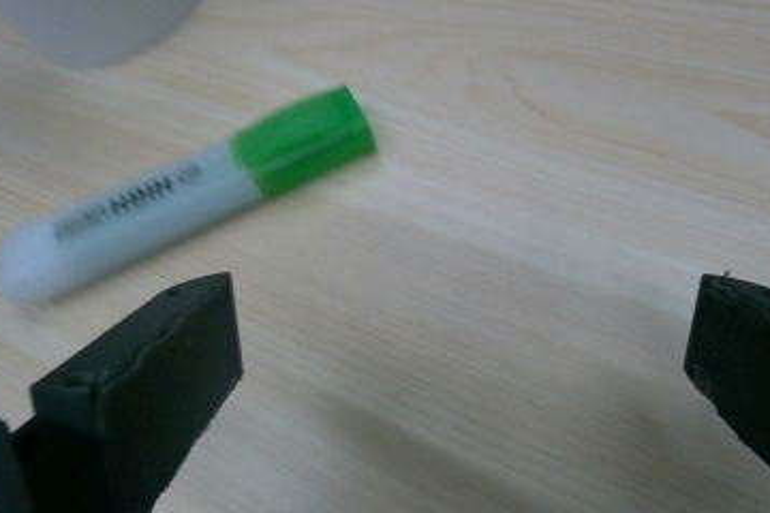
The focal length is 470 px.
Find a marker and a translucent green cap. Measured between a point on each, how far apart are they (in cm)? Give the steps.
Marker: at (69, 249), depth ≈ 13.6 cm
Translucent green cap: at (313, 135), depth ≈ 14.3 cm
Difference in the image plane ≈ 7.9 cm
Depth difference = 14.3 - 13.6 = 0.7 cm
Total distance = √(difference in the image plane² + depth difference²) = √(7.9² + 0.7²) = 7.9 cm
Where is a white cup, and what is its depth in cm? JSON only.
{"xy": [88, 33], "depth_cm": 18.3}
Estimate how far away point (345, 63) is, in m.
0.176
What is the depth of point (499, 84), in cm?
16.0
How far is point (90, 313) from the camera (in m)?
0.142
